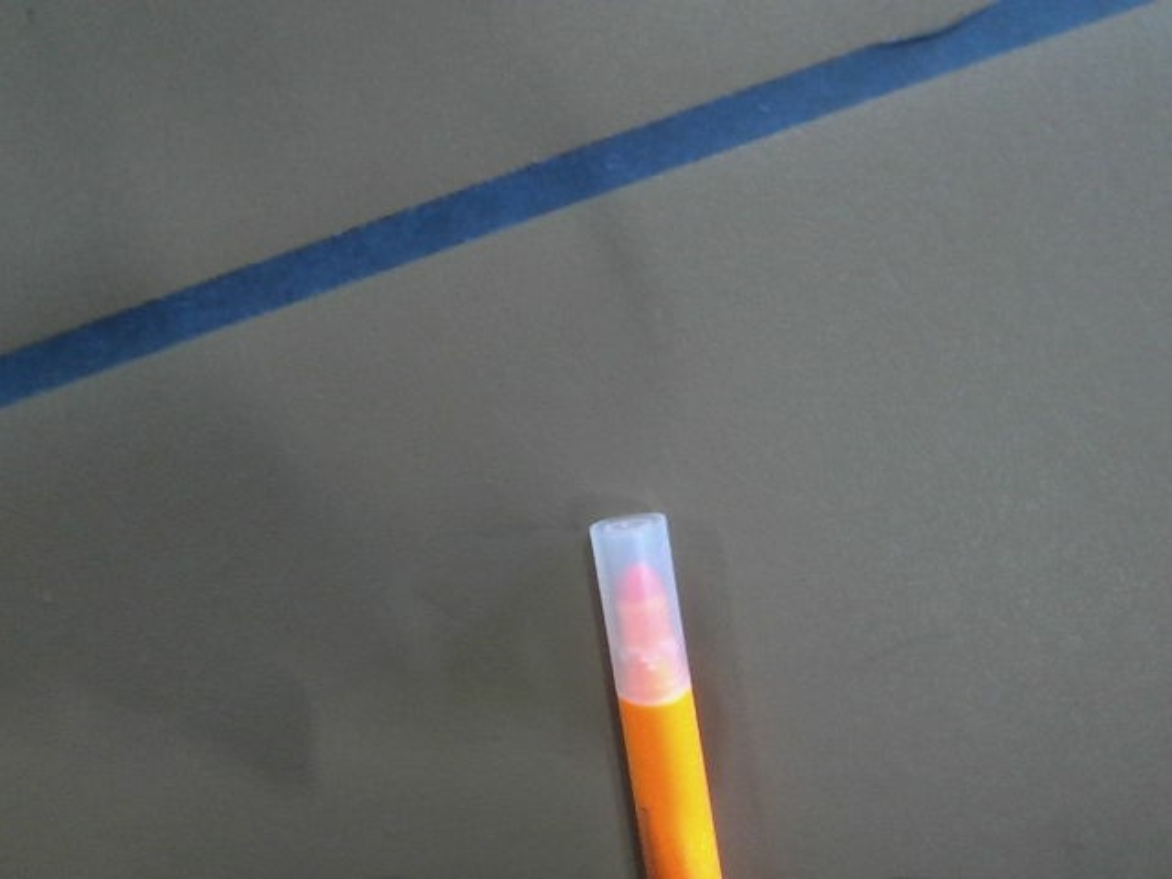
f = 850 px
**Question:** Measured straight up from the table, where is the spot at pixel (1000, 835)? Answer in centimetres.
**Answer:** Its height is 0.0 centimeters.

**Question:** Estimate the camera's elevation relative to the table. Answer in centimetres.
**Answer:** It's 17.6 centimeters up.

